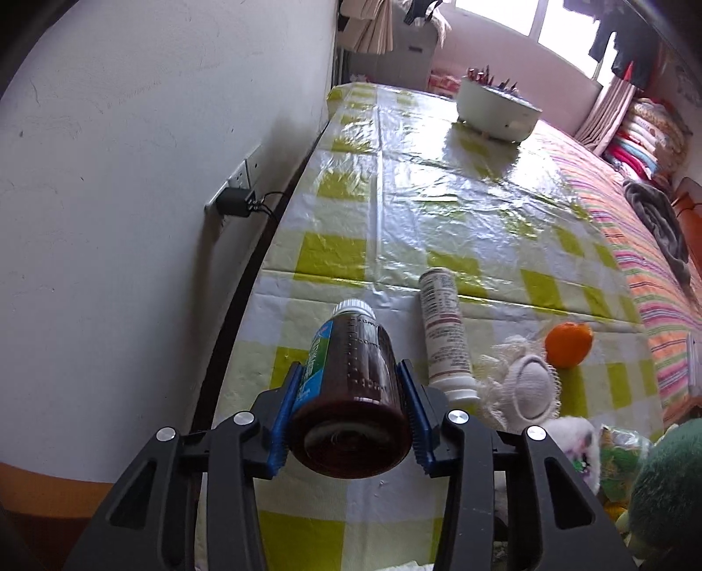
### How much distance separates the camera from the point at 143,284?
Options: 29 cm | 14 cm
29 cm

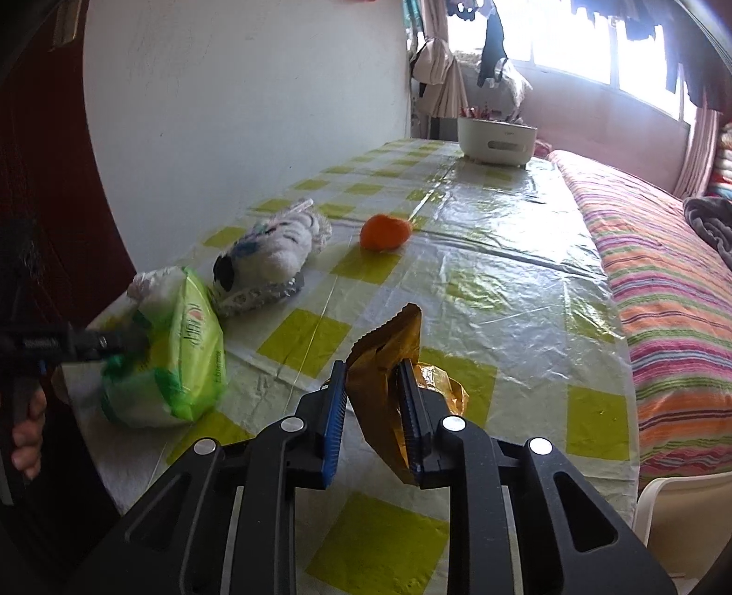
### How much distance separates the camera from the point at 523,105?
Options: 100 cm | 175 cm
175 cm

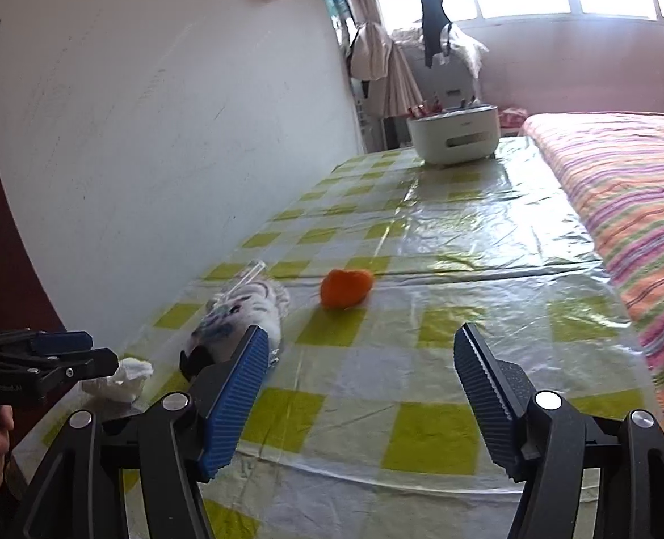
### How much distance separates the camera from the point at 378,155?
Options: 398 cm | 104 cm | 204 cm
104 cm

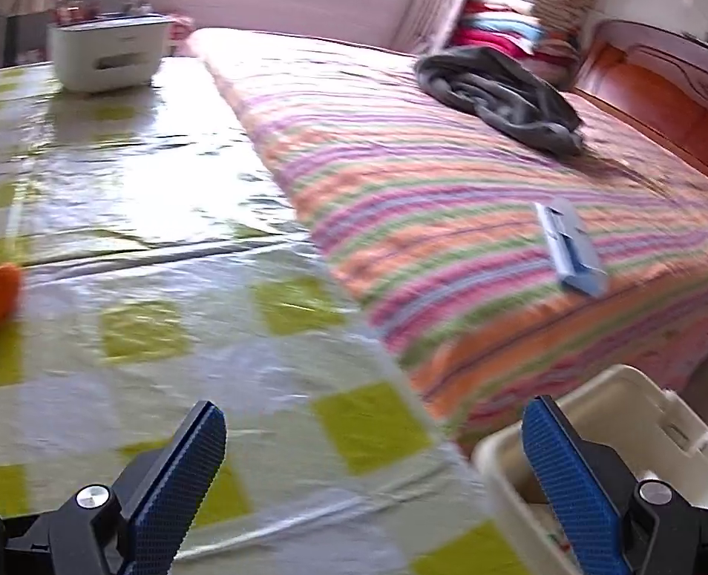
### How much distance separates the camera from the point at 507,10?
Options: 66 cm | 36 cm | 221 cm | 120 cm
221 cm

